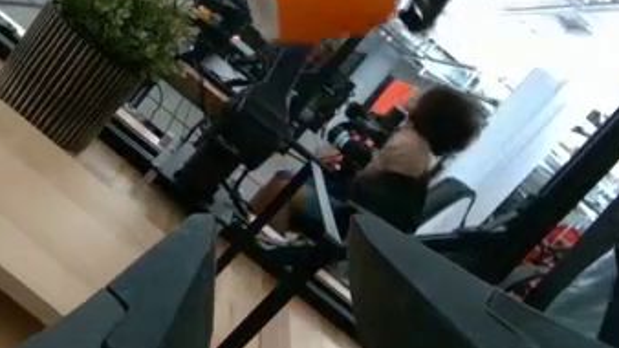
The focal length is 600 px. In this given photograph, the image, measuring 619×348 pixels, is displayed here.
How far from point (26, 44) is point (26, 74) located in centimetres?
3.3

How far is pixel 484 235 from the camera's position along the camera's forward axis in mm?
778

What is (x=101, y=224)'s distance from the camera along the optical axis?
441 mm

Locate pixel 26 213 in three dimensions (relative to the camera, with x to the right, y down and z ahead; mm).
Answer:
(-189, 27, 377)

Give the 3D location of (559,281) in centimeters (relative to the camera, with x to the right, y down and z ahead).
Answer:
(96.3, 41.3, 247.1)

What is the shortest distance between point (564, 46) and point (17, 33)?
380.5cm

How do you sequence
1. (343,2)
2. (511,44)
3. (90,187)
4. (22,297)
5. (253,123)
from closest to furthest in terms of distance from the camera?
(22,297) < (90,187) < (343,2) < (253,123) < (511,44)

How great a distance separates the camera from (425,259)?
0.089 meters

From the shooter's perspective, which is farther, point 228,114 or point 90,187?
point 228,114

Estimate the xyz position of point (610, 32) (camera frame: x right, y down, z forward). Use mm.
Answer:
(1843, -884, 3850)

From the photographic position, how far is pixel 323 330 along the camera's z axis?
2.414ft

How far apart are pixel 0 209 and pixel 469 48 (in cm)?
397.5

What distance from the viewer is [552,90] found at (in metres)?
3.800

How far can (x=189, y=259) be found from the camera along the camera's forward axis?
8.4 cm

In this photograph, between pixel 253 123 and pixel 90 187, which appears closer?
pixel 90 187

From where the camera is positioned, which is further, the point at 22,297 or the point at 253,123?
the point at 253,123

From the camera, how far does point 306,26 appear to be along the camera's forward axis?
20.54 inches

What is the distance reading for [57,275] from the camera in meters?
0.350

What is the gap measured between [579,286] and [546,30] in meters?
2.188

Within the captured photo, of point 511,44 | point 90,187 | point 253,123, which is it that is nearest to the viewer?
point 90,187

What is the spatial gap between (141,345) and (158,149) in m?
0.753

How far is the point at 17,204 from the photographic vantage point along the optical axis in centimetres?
37.8

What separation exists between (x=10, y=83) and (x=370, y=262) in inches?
24.05
